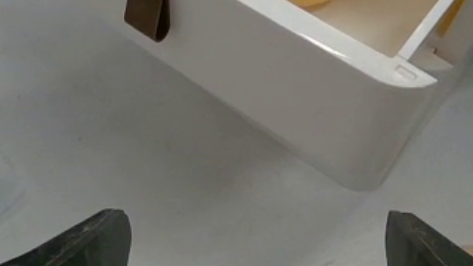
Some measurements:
aligned with the open drawer near (x=259, y=71) within 3.9 centimetres? Format: JSON Answer: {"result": false}
How far ahead of your fingertips is the open drawer near (x=259, y=71), counting only the way the gripper faces in cm? Format: JSON Answer: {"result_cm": 12.1}
